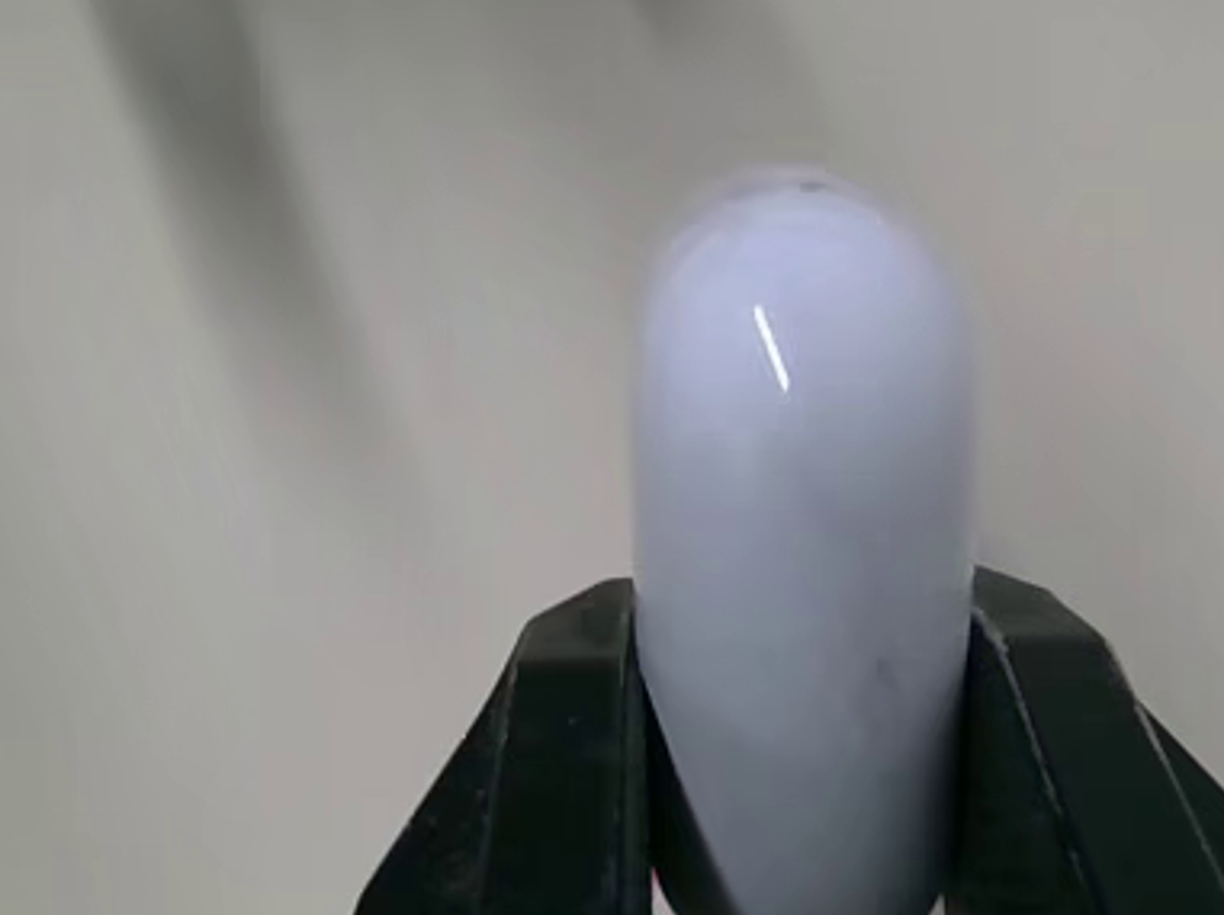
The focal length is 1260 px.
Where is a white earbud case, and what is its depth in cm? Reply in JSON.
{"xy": [801, 515], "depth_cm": 6.8}
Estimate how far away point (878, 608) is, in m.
0.070
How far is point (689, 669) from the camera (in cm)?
7.2
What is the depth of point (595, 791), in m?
0.065
